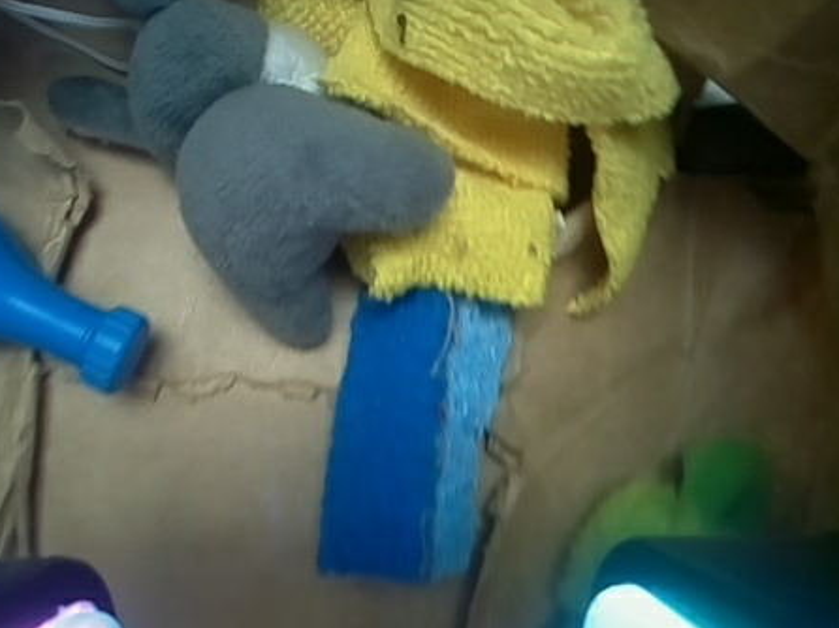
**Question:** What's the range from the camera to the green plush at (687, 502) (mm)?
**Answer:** Around 131mm.

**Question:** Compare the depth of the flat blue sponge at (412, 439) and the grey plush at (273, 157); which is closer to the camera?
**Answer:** It's the grey plush.

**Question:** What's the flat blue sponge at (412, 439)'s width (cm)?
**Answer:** Roughly 3.0cm.

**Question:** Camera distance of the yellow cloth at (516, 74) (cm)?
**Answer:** I'd estimate 9.5cm.

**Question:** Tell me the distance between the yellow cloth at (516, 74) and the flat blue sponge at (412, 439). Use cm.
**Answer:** Around 6.5cm.

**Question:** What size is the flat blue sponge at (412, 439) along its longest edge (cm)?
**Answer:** 5.6cm.

